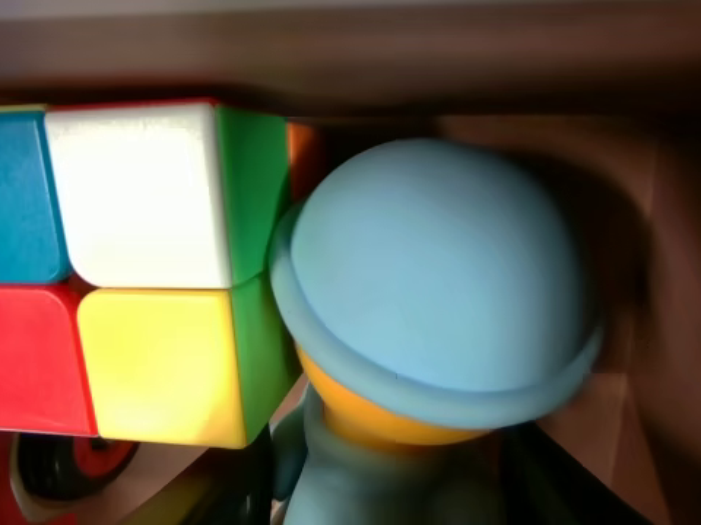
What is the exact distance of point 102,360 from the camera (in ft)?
0.253

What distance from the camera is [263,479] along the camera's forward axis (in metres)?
0.086

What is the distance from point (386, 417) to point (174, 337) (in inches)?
1.35

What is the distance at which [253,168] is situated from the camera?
0.077m

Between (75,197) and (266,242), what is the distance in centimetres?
2.8

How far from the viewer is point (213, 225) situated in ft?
0.229

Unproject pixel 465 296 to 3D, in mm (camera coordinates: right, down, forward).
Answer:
(16, 5, 65)

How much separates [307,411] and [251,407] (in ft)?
0.042

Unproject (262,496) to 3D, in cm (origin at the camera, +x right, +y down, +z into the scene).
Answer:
(-1.5, 4.1, 8.5)

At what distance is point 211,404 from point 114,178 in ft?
0.119

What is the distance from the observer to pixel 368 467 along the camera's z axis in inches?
3.06

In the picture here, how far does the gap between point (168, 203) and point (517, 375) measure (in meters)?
0.055

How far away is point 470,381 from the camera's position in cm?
6.4

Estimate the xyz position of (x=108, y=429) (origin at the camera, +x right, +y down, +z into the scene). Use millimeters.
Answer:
(-39, 27, 80)

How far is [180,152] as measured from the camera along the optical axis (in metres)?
0.069

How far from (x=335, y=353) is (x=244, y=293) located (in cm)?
1.8

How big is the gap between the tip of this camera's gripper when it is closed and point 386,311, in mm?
39

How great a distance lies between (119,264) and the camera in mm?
73

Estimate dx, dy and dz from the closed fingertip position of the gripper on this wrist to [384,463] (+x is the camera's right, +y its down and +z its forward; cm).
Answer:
(-0.2, -0.1, -1.7)

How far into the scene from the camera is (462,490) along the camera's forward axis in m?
0.078

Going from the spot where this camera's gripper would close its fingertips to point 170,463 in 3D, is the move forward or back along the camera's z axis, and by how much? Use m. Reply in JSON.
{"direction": "forward", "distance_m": 0.042}

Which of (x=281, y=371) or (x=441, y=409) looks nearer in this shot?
(x=441, y=409)
